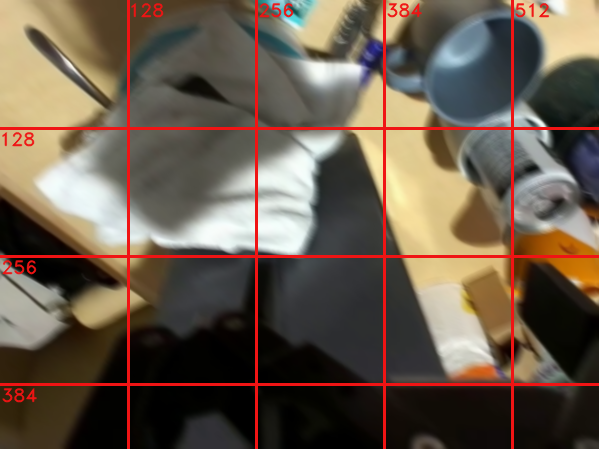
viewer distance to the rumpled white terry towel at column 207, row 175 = 347 mm
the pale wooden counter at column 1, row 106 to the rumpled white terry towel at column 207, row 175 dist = 238 mm
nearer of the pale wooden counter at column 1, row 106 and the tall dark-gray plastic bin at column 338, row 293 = the tall dark-gray plastic bin
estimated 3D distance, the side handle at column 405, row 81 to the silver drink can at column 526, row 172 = 116 mm
